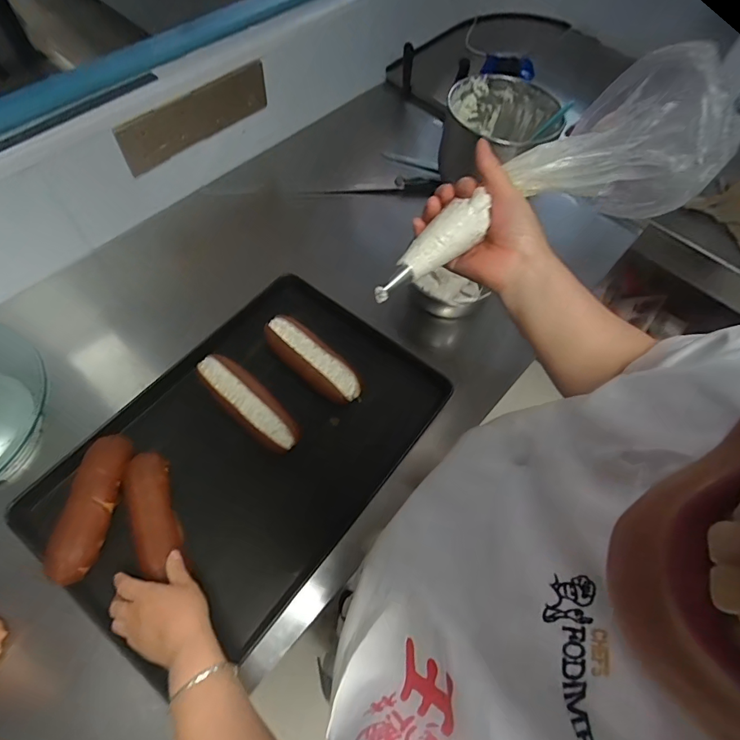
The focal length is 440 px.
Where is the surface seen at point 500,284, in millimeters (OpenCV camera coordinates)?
(119, -78, 407)

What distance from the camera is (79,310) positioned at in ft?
3.373

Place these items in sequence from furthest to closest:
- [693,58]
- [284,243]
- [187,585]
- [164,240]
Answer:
1. [284,243]
2. [164,240]
3. [187,585]
4. [693,58]

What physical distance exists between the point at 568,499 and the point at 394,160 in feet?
3.410

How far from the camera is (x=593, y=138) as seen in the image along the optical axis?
41.6cm

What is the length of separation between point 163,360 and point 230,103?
644 mm

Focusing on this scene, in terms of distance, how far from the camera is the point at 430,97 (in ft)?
4.661

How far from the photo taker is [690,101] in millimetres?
388

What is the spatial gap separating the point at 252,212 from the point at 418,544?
1029 mm

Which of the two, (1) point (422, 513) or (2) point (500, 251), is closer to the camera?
(1) point (422, 513)

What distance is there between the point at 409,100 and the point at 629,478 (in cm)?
144.7

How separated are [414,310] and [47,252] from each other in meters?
0.709

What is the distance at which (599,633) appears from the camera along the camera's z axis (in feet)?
0.606

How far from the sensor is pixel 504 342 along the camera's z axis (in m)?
0.785

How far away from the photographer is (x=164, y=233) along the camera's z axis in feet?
3.513

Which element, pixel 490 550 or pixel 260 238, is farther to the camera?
pixel 260 238

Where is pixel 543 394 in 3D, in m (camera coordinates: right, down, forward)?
(0.266, 0.038, 0.677)

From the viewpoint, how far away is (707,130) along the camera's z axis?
37.8 centimetres

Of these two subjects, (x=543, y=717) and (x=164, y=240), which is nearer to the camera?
(x=543, y=717)

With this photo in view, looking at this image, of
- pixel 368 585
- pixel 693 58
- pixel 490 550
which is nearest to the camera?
pixel 490 550

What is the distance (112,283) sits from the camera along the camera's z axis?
104.5cm

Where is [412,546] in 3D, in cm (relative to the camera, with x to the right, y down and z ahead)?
(2.9, 11.9, 29.3)

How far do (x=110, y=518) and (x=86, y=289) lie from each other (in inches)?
25.25
